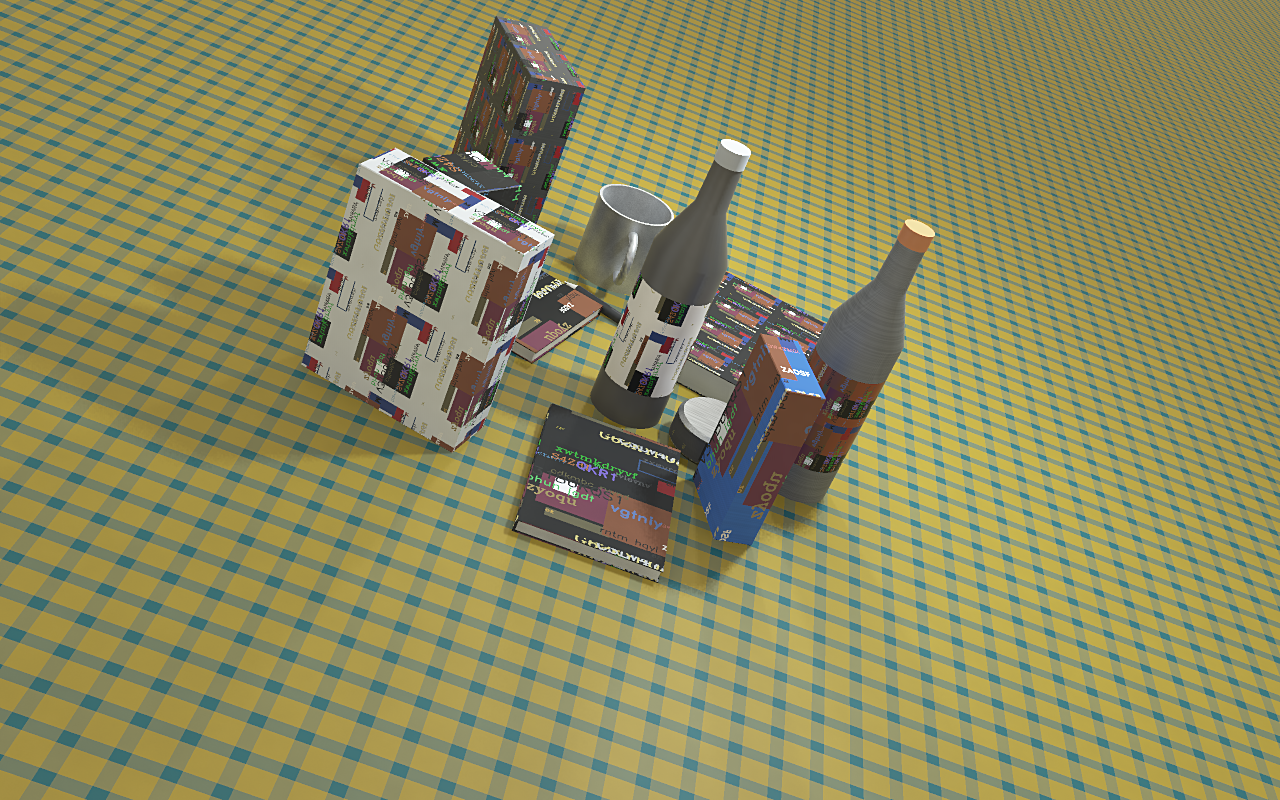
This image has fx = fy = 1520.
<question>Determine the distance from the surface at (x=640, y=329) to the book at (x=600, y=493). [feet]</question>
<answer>roughly 0.6 ft</answer>
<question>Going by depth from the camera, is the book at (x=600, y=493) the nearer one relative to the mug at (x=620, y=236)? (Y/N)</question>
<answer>Y</answer>
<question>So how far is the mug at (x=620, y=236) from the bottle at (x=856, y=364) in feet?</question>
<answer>1.3 ft</answer>
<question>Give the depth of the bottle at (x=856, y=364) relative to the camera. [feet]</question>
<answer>The camera is 4.7 ft from the bottle at (x=856, y=364).</answer>
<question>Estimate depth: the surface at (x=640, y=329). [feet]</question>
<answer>4.8 ft.</answer>
